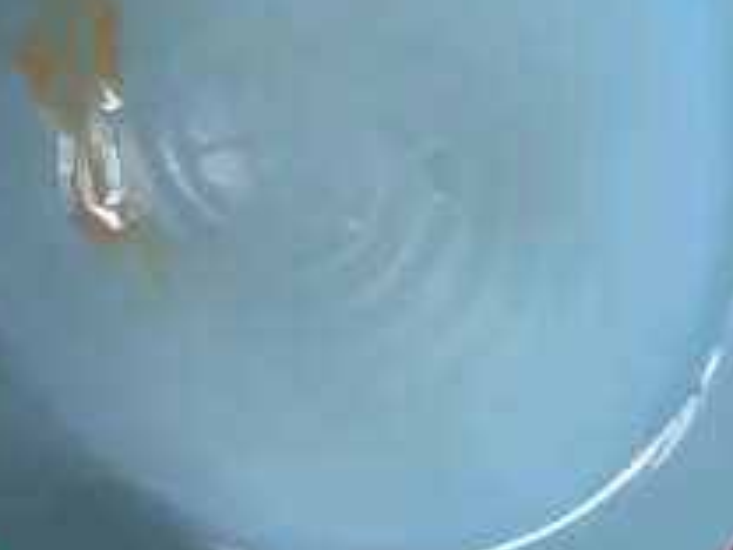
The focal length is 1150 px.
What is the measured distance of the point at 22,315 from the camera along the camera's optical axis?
0.221 metres

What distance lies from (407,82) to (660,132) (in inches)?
1.54

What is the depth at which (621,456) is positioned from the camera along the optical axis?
0.565ft

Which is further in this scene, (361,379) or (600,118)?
(361,379)

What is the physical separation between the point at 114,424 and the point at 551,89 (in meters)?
0.105

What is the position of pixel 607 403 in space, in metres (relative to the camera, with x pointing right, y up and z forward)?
(0.037, -0.020, 0.171)

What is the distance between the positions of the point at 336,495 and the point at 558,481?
0.041m

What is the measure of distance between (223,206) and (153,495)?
5.8 centimetres

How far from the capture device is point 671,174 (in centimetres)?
15.4

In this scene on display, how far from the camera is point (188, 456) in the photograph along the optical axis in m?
0.214

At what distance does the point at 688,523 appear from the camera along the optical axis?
6.44 inches

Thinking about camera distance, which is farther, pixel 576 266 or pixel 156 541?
pixel 156 541

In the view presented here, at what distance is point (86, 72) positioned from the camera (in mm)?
199

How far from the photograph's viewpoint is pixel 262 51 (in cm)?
18.1

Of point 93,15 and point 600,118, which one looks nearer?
point 600,118

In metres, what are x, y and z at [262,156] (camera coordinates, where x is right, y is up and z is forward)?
(-0.015, 0.019, 0.187)

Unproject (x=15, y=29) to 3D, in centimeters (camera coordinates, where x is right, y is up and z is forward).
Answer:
(-5.6, 4.1, 20.2)

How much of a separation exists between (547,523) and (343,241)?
55 mm

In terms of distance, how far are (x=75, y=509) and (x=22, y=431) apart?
0.017m

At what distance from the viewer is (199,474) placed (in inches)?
8.45

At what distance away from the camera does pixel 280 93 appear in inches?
7.16
